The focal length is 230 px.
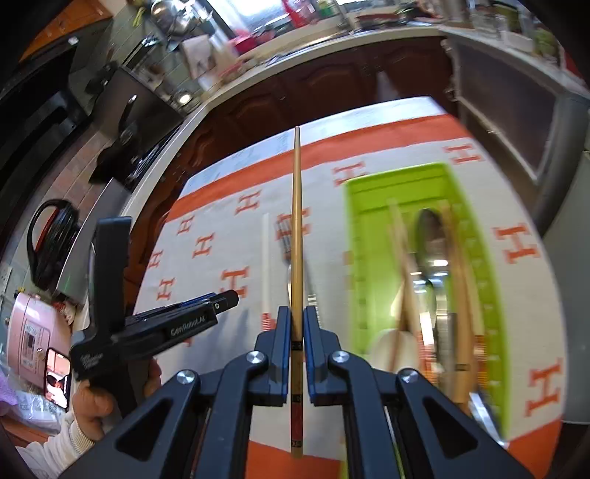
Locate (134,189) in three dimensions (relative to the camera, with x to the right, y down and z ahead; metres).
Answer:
(-0.502, -0.199, 0.548)

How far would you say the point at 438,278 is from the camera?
16.5 cm

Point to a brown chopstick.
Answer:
(296, 236)

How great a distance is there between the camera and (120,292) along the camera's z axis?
0.403 feet

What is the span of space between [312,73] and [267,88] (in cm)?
19.6

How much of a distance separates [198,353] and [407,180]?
327mm

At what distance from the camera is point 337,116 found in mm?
407

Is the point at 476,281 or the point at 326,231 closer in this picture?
the point at 476,281

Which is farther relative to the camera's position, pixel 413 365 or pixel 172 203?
pixel 172 203

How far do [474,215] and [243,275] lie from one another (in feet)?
0.888

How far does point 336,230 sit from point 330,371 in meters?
0.202

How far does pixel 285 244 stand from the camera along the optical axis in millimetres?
284

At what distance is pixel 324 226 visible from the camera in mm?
271

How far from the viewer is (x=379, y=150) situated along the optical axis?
11.63 inches

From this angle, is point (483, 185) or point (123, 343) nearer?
point (123, 343)

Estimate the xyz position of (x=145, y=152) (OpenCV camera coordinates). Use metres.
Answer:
(-0.647, -0.435, 0.736)

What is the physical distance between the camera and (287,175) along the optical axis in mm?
359

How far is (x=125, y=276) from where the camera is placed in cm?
45.2
